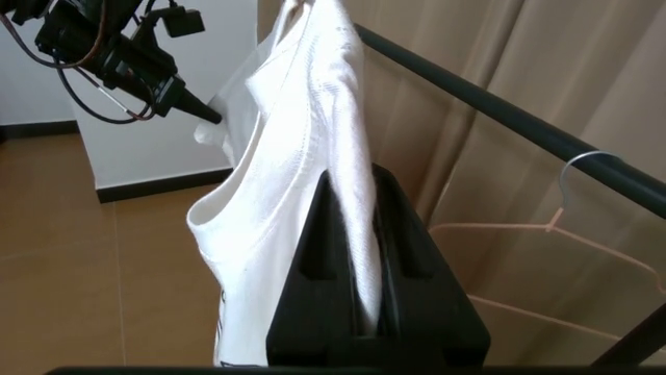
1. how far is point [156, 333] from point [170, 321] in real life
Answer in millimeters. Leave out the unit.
64
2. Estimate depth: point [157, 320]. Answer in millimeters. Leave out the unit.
1337
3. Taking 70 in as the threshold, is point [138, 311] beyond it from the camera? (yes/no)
No.
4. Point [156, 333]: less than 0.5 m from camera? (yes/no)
No.
